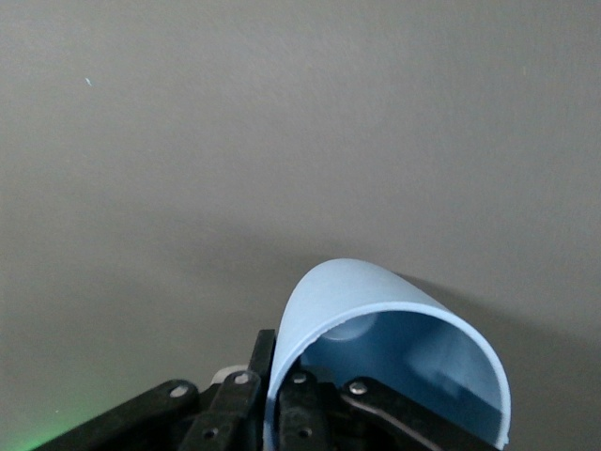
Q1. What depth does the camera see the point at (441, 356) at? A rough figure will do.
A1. 16 centimetres from the camera.

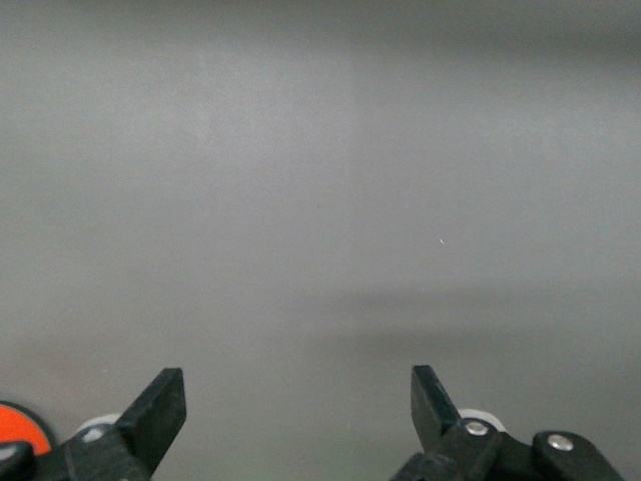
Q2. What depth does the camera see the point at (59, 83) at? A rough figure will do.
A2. 53 centimetres from the camera.

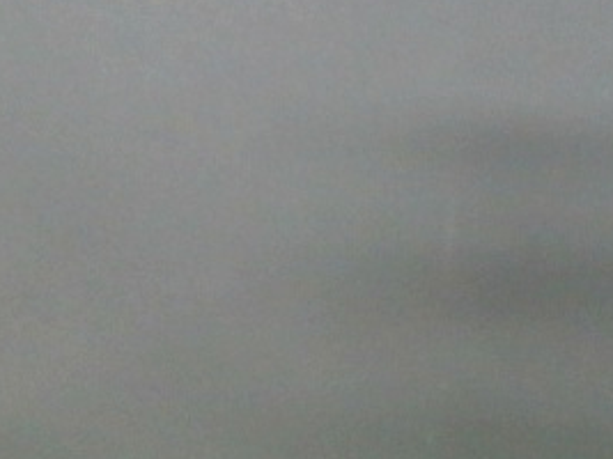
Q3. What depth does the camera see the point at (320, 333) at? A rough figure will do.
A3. 62 centimetres from the camera.

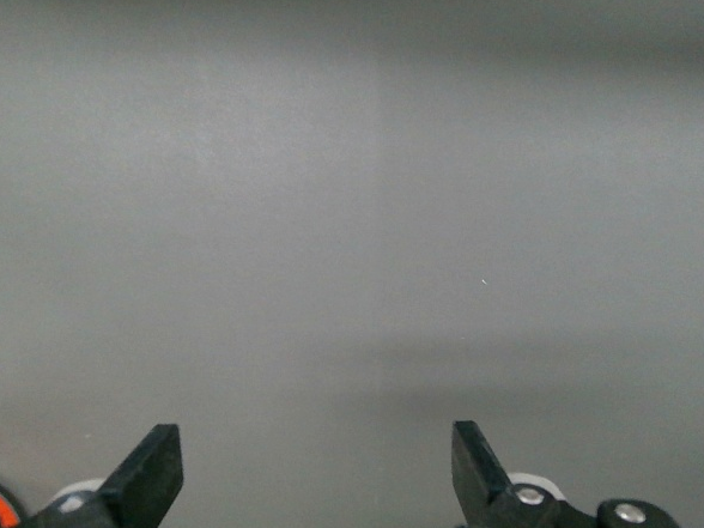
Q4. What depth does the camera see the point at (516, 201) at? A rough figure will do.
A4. 59 centimetres from the camera.

